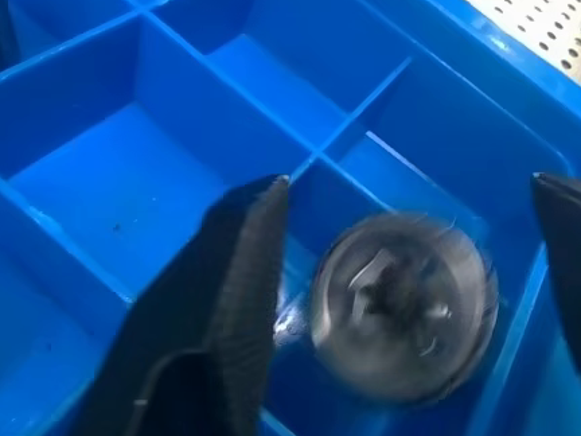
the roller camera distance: 10.5 cm
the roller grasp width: 3.6 cm
